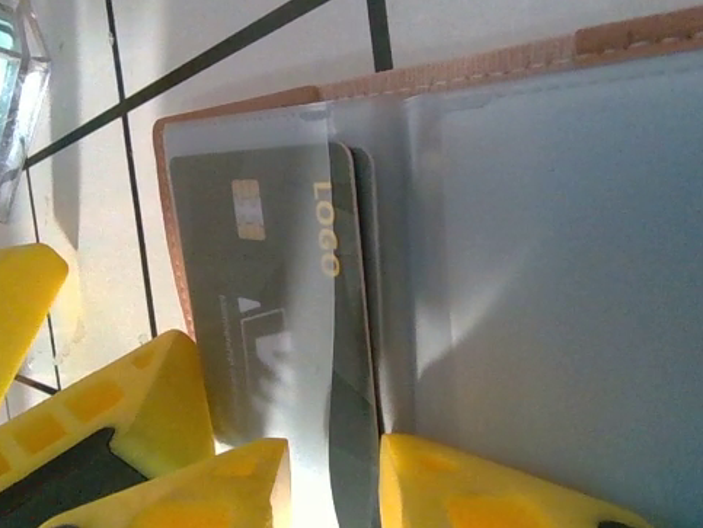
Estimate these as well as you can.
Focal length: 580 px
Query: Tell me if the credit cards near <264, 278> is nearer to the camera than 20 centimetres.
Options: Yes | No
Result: Yes
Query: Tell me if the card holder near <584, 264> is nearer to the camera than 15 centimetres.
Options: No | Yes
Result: Yes
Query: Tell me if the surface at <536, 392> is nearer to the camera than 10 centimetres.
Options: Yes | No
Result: Yes
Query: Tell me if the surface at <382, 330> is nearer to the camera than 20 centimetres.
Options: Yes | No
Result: Yes
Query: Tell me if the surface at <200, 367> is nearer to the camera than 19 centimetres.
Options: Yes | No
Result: Yes
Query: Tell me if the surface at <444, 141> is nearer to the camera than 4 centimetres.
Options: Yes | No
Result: No
